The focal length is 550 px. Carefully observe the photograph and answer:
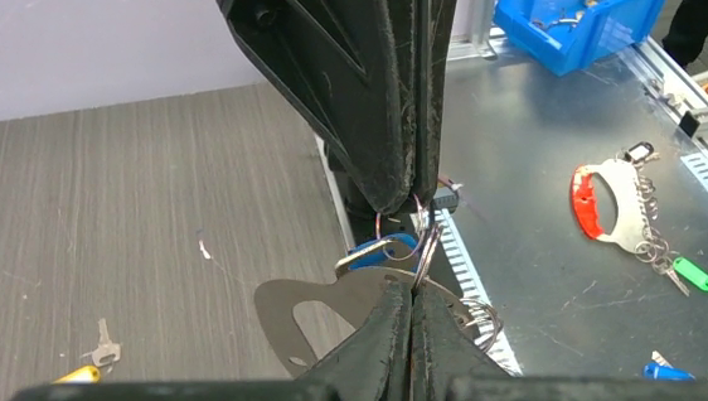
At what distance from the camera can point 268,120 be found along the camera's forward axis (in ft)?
2.505

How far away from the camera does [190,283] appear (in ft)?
1.950

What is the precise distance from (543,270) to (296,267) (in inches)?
10.70

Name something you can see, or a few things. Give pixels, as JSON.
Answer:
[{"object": "yellow-orange key", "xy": [77, 373]}, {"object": "keyring", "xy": [306, 307]}, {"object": "blue key", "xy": [369, 255]}]

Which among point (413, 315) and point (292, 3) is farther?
point (292, 3)

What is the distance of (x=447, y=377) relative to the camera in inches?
3.11

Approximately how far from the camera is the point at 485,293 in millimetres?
566

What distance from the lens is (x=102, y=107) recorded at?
2.595 feet

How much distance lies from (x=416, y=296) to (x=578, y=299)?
1.601ft

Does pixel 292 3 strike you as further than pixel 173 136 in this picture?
No

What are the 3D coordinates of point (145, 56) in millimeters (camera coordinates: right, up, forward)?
(-278, 194, 782)

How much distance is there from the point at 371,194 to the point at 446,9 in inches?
2.20

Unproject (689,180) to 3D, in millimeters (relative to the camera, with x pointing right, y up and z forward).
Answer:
(435, 26, 659)

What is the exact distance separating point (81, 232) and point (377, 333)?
0.625 metres

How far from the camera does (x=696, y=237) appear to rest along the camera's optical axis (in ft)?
1.965

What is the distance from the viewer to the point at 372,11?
0.144 meters

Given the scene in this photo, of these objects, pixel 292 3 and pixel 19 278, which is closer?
pixel 292 3

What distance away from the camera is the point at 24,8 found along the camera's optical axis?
708 mm
